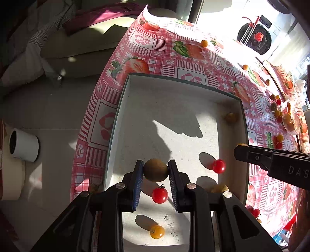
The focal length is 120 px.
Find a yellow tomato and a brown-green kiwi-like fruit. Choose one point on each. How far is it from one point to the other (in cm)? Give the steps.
Yellow tomato: pixel (156, 231), depth ~ 12.2 cm
Brown-green kiwi-like fruit: pixel (155, 170), depth ~ 11.0 cm
Difference in the image plane ~ 9.9 cm
Depth difference = 12.2 - 11.0 = 1.2 cm
Total distance = sqrt(difference in the image plane**2 + depth difference**2) = sqrt(9.9**2 + 1.2**2) = 10.0 cm
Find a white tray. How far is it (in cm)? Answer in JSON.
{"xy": [174, 108], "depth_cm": 19.7}
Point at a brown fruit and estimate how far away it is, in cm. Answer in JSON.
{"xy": [231, 117], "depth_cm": 19.0}
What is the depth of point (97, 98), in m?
0.15
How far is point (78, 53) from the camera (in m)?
0.53
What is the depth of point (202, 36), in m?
0.30
